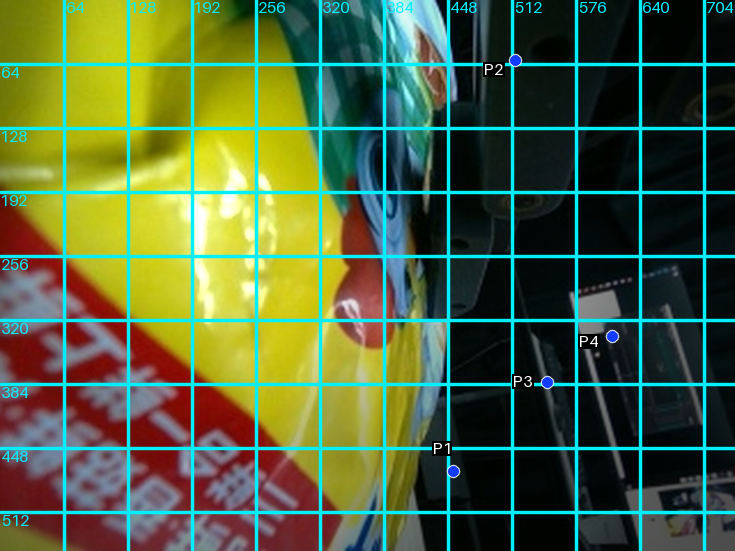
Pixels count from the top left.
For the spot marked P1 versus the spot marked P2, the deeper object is the spot marked P1.
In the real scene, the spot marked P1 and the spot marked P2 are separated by 1.7 m, point to point.
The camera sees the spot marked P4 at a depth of 1.6 m.
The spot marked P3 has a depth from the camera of 1.4 m.
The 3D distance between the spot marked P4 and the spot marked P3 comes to 0.4 m.
